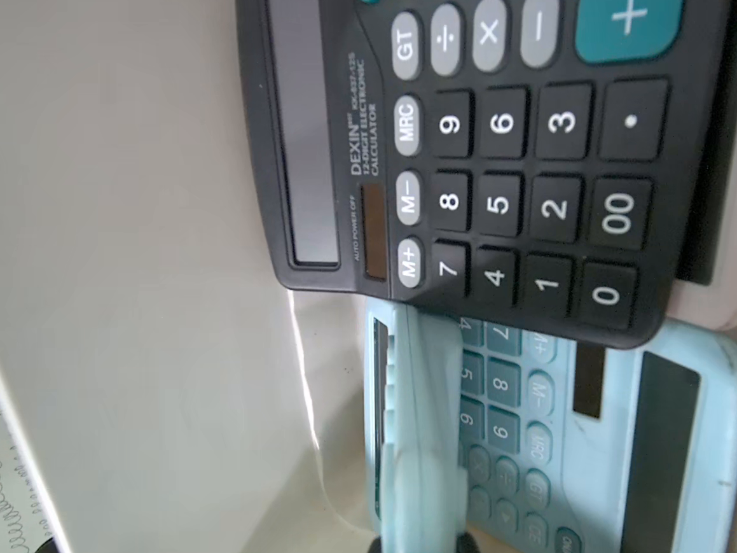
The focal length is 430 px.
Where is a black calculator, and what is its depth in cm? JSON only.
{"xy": [507, 139], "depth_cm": 12.3}
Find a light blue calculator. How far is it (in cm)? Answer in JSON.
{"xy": [424, 457], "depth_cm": 8.5}
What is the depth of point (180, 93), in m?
0.148
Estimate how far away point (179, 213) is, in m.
0.154
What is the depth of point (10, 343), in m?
0.122
